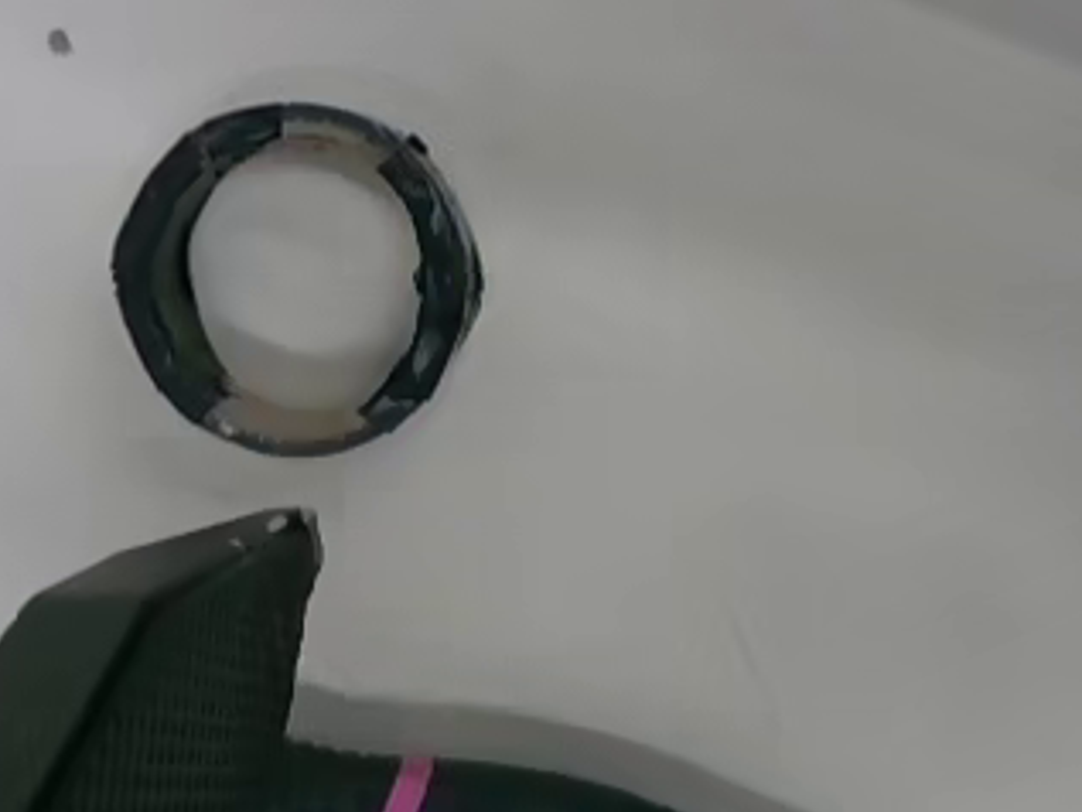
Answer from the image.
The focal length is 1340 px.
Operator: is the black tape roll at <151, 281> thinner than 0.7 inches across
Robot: Nope
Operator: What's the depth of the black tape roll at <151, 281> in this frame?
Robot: 168 millimeters
